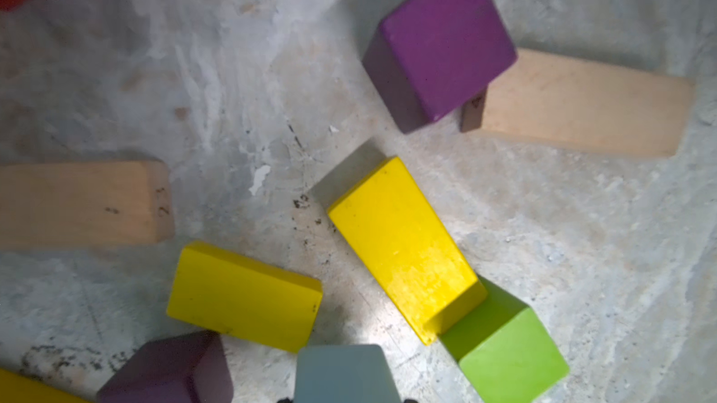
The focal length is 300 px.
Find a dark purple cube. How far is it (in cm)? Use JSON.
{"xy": [167, 398], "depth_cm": 9.4}
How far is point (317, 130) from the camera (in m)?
0.111
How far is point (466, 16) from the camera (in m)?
0.080
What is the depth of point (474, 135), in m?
0.113
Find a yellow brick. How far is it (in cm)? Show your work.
Position in the image: (243, 297)
Edges: (175, 276), (314, 321)
Apparent span = sqrt((314 - 175)^2 + (321 - 276)^2) = 146 px
Physical span ≈ 5.0 cm
Distance from the camera = focal length * physical span / apparent span = 300 * 5.0 / 146 = 10.3 cm
